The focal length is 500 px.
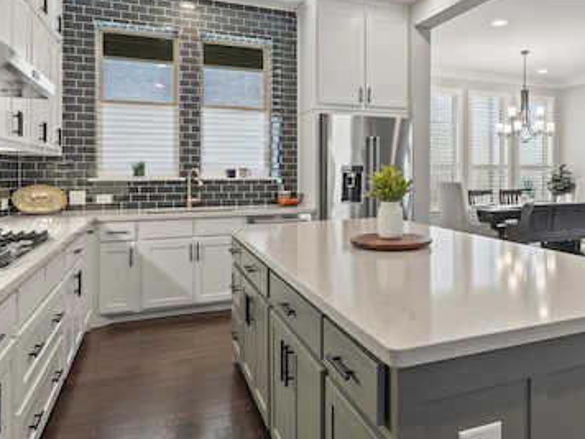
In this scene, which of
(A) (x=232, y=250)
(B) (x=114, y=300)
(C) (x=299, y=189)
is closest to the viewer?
(A) (x=232, y=250)

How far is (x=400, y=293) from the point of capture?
142cm

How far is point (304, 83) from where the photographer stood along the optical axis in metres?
4.85

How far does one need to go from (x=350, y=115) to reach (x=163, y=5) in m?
2.03

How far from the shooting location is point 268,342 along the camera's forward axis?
7.35 ft

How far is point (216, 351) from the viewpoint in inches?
147

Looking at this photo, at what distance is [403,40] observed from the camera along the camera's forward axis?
15.7 feet

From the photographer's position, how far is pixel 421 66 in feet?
15.7

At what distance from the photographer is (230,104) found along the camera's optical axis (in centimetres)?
504

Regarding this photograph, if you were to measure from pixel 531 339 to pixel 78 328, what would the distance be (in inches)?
131

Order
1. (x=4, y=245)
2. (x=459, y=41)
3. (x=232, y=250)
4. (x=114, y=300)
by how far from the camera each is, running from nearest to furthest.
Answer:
1. (x=4, y=245)
2. (x=232, y=250)
3. (x=114, y=300)
4. (x=459, y=41)

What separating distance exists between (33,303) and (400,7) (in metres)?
4.06

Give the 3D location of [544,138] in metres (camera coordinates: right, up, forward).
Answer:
(4.63, 1.47, 8.41)

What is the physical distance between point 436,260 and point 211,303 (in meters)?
3.06

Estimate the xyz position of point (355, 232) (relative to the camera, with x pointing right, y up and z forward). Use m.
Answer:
(0.36, -0.07, 2.73)

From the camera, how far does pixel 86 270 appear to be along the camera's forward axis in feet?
13.5

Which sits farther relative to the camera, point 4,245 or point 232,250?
point 232,250

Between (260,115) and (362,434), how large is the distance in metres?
4.24

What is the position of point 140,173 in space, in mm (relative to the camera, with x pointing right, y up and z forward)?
(-1360, 446, 4854)

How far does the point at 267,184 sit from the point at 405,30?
6.95ft

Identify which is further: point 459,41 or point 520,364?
point 459,41

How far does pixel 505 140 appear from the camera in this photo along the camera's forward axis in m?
8.15

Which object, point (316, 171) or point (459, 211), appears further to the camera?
point (459, 211)
